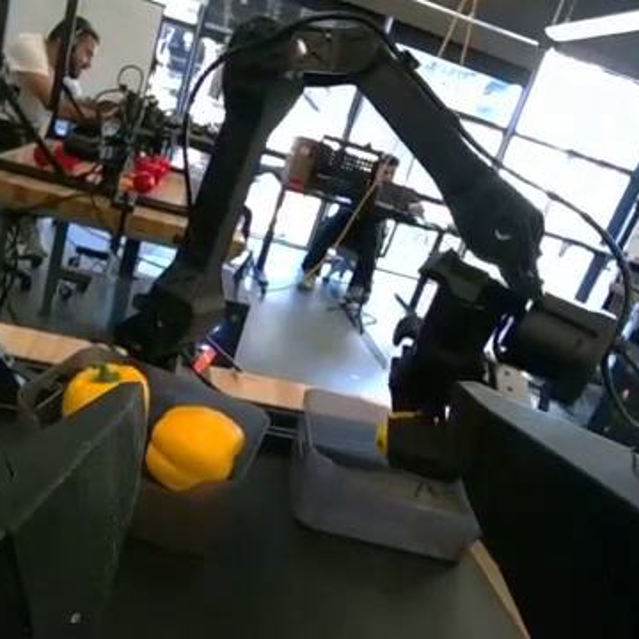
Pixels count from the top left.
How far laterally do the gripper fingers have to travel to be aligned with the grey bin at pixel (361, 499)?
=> Should be 8.1 centimeters right.
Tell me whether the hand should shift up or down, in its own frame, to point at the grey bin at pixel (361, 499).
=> The gripper should go down.
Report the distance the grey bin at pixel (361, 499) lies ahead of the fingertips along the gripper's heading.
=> It's 33.4 centimeters.
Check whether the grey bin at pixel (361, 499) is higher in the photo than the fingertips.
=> No.
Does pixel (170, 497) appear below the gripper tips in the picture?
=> Yes.
